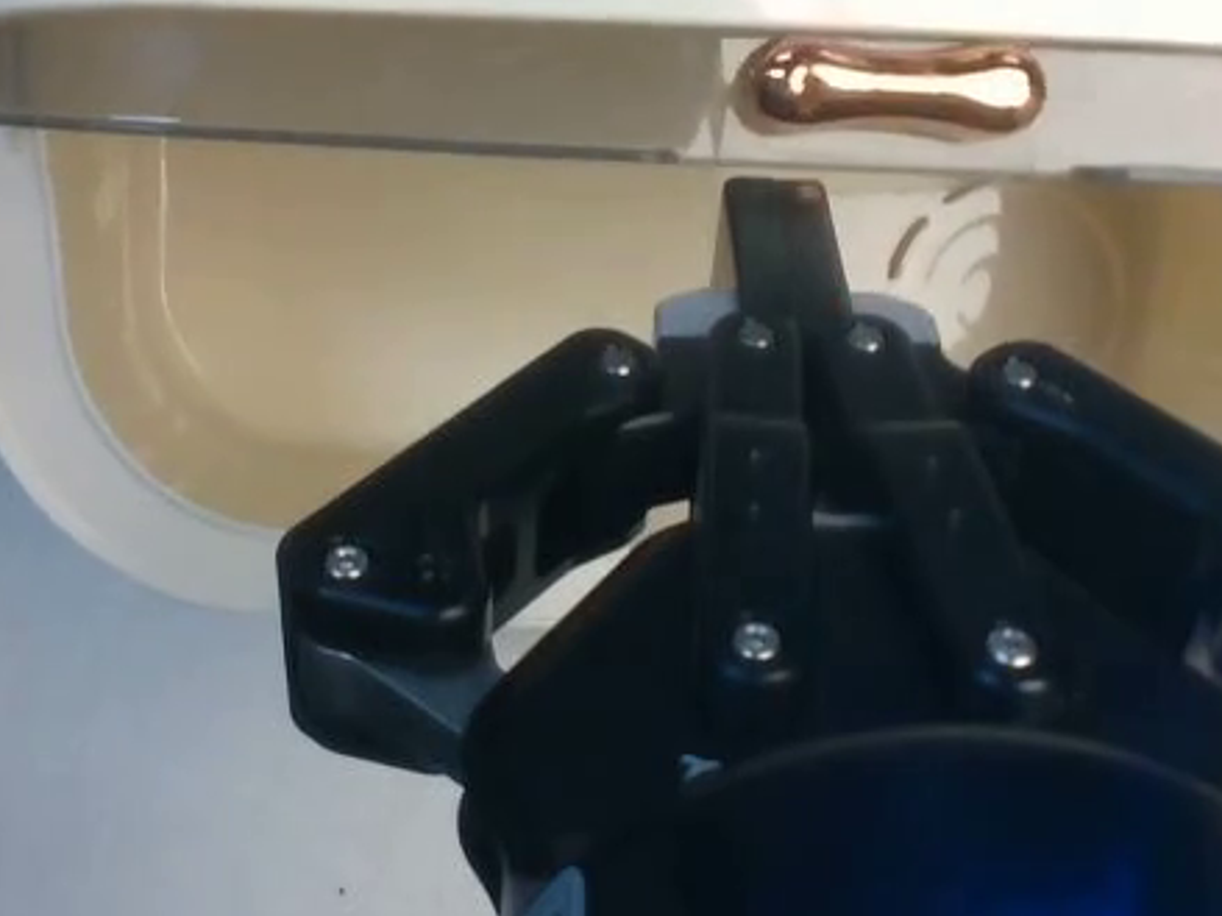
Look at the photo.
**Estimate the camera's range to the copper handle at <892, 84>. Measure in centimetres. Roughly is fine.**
26 centimetres or so.

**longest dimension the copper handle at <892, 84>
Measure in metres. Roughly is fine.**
0.05 metres or so.

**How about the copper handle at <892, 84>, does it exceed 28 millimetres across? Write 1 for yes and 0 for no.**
0

